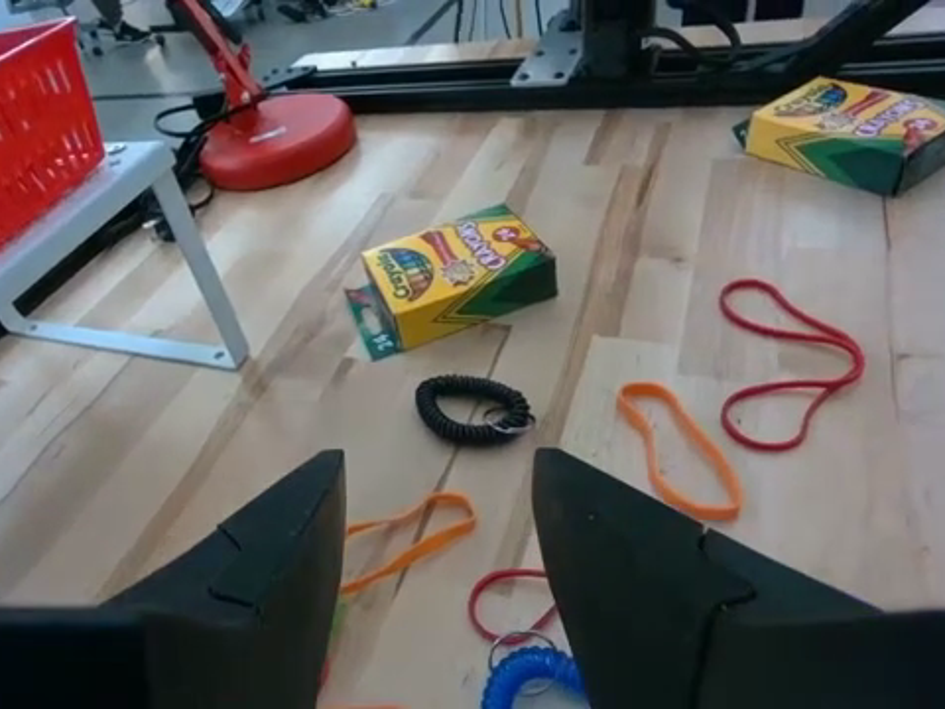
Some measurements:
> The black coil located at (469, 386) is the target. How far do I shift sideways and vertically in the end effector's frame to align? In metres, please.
0.032 m right, 0.067 m down
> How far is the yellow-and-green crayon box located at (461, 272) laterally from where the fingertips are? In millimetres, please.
32 mm right
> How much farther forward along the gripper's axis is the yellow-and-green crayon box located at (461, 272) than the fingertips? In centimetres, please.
Approx. 25.9 cm
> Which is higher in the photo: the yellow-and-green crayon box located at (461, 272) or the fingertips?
The yellow-and-green crayon box located at (461, 272)
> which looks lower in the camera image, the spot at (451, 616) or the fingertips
The spot at (451, 616)
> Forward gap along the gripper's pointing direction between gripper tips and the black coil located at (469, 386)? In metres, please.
Approx. 0.203 m
